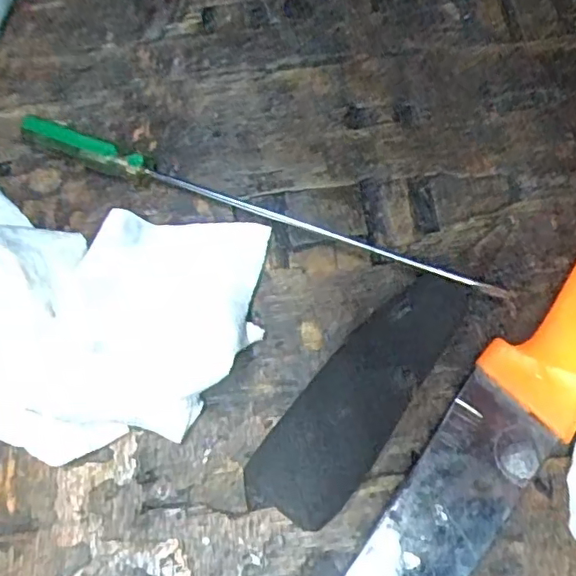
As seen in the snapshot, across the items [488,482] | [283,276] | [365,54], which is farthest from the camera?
[365,54]

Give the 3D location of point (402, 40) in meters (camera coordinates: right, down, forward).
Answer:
(0.050, -0.108, 0.262)

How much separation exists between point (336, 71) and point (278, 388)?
0.138 metres

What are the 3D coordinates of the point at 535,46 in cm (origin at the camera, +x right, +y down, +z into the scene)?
(10.6, -10.3, 25.8)

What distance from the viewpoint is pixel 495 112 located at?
0.811 feet

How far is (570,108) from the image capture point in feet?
0.807

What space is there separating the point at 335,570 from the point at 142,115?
0.627 ft

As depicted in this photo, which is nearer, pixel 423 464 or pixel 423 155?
pixel 423 464

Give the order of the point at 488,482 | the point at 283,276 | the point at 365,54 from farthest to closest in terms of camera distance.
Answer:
1. the point at 365,54
2. the point at 283,276
3. the point at 488,482

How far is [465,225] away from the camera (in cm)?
22.9

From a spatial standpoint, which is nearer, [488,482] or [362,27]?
[488,482]

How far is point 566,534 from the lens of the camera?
18.9cm

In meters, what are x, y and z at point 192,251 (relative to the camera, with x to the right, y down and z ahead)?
(-0.037, -0.014, 0.232)

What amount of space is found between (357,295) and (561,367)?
0.072m

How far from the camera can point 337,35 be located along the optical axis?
0.265m

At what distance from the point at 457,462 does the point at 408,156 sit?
119 mm

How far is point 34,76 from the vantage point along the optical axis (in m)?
0.270

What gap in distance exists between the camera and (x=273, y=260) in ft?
0.762

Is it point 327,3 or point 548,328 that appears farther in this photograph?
point 327,3

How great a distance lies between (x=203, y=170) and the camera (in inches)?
9.66

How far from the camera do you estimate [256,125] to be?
9.89 inches

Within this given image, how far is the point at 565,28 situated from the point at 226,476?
23.3 cm

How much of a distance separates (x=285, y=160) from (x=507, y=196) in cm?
8.8
